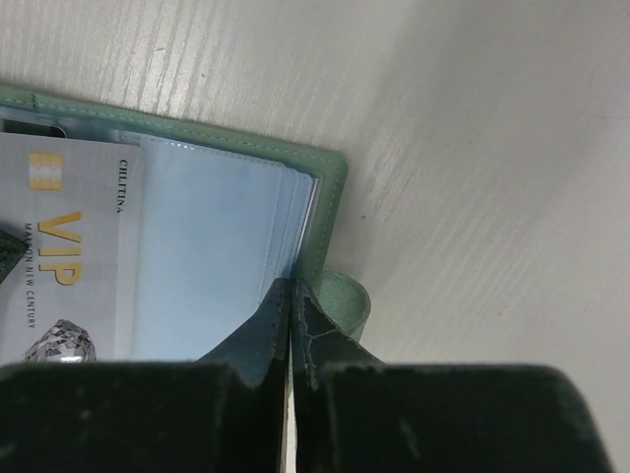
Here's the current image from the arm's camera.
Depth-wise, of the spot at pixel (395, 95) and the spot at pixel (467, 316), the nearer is the spot at pixel (395, 95).
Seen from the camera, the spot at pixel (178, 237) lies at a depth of 14.4 centimetres.
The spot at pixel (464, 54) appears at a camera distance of 13.3 centimetres.
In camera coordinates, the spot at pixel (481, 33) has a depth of 13.1 centimetres.
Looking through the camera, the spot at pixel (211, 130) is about 13.6 centimetres away.
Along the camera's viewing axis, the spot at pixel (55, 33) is 12.7 centimetres out.
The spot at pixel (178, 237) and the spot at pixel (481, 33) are 11.6 centimetres apart.
